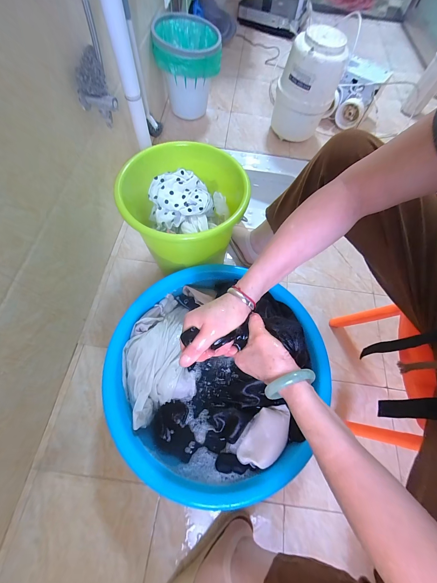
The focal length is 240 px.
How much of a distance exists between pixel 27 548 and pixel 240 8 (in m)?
2.597

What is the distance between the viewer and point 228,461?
482mm

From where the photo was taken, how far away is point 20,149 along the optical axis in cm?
42.8

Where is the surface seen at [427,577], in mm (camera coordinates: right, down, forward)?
(151, 207, 172)

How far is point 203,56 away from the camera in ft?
2.802

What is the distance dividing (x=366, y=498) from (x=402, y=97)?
6.123ft

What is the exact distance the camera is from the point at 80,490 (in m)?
0.570

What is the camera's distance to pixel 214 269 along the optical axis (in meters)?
0.629

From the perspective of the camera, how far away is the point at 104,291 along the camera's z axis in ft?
2.516

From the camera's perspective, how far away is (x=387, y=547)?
189 millimetres

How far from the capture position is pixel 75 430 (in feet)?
2.032

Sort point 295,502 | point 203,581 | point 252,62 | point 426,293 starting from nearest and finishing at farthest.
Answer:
1. point 426,293
2. point 203,581
3. point 295,502
4. point 252,62

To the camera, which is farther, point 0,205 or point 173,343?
point 173,343

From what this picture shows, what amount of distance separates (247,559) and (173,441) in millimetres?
243

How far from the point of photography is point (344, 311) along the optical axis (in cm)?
76.4

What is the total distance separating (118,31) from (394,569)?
1034 millimetres

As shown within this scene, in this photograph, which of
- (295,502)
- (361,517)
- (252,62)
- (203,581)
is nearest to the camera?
(361,517)

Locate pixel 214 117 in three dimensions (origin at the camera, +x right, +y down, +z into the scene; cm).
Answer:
(-1.9, -83.1, 111.2)

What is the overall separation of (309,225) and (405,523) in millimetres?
302

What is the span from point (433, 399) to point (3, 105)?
83.3cm

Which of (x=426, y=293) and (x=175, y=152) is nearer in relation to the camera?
(x=426, y=293)

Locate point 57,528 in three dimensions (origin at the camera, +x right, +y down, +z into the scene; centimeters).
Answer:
(-36.0, 52.8, 53.9)
